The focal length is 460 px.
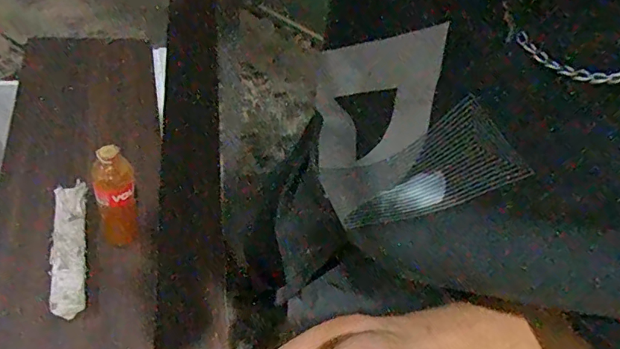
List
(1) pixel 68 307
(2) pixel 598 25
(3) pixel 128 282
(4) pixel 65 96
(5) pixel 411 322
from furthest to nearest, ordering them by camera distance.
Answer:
(4) pixel 65 96 > (3) pixel 128 282 > (1) pixel 68 307 > (5) pixel 411 322 > (2) pixel 598 25

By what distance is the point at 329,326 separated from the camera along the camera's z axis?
0.270m

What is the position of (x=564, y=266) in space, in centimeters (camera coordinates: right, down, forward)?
(14.1, 5.1, 26.0)

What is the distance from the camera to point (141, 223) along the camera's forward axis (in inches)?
34.03

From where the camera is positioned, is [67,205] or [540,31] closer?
[540,31]

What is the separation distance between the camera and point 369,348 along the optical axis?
9.14 inches

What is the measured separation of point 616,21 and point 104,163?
701 mm

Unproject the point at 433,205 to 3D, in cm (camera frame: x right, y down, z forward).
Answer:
(8.5, 2.2, 32.1)

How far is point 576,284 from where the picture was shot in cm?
25.5

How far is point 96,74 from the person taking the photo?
0.953 metres

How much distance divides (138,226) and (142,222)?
1.5cm

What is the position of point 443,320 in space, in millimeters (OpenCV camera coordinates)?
(85, 93, 294)

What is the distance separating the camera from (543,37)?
0.660 feet

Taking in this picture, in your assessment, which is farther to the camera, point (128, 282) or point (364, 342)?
point (128, 282)

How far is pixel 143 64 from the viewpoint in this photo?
3.356ft

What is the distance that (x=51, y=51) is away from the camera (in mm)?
877

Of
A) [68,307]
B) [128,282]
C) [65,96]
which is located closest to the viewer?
[68,307]

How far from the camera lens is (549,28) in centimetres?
20.0

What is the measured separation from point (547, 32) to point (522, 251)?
0.435 feet

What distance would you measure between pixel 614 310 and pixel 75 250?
2.673 feet

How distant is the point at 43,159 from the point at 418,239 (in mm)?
858

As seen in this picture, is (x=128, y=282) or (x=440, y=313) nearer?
(x=440, y=313)
